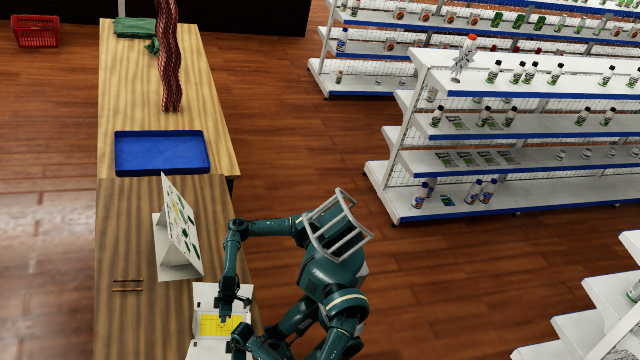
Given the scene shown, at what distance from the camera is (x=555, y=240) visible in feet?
14.19

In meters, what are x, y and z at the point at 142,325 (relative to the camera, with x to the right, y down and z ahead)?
(-0.698, 0.572, 1.992)

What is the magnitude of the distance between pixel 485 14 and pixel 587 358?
4.29m

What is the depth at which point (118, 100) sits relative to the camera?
3.23 meters

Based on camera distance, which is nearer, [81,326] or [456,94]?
[81,326]

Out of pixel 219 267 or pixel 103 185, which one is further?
pixel 103 185

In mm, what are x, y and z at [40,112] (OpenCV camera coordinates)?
(-2345, -566, 4250)

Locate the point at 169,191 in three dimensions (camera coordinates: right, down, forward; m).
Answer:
(-0.680, 0.052, 2.288)

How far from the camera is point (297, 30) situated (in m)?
6.39

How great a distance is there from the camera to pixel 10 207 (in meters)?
3.41

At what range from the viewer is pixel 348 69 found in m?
5.74

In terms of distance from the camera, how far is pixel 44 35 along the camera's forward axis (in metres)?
5.16

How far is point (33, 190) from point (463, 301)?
313.3 centimetres

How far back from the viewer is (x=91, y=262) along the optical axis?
320.3 centimetres

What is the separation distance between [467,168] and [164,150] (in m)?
2.27

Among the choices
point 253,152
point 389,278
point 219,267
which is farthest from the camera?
point 253,152

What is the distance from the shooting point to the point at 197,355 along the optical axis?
1.92 metres

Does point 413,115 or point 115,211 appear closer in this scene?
point 115,211

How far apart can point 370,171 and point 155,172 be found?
209.2cm

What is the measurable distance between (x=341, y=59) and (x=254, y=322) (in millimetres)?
4320

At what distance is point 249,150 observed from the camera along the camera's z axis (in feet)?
14.53

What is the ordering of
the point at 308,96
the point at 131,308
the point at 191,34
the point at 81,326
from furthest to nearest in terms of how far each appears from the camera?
the point at 308,96 > the point at 191,34 > the point at 81,326 > the point at 131,308

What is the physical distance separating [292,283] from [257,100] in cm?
230.0
